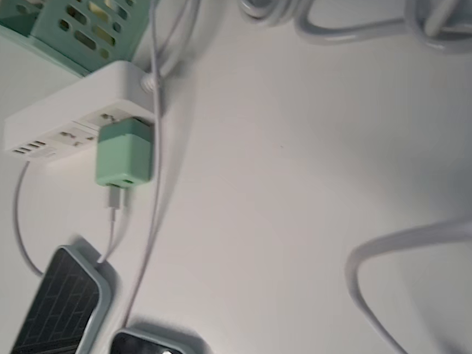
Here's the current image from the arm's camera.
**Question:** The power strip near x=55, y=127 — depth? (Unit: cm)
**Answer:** 29.8 centimetres

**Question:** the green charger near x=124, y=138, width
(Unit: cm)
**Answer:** 4.2 centimetres

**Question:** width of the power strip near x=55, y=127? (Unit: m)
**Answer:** 0.054 metres

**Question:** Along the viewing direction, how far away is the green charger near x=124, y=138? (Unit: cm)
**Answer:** 27.6 centimetres

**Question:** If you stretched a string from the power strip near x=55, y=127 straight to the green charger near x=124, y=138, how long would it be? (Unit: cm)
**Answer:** 6.5 centimetres

